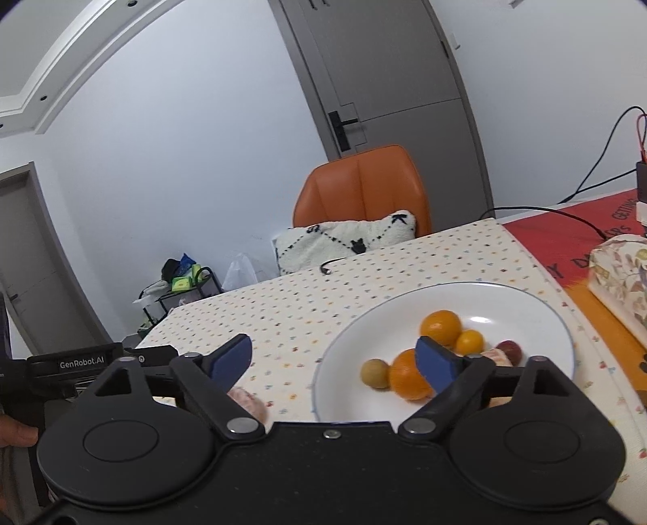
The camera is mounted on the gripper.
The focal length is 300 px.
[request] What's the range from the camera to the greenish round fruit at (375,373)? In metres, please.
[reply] 0.241 metres
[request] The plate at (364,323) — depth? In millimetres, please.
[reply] 298 millimetres
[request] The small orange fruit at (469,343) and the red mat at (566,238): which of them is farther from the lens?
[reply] The red mat
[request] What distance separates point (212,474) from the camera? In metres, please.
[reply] 0.041 metres
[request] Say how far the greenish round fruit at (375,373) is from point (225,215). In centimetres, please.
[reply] 184.4 centimetres
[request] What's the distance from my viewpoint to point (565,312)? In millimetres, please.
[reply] 227 millimetres
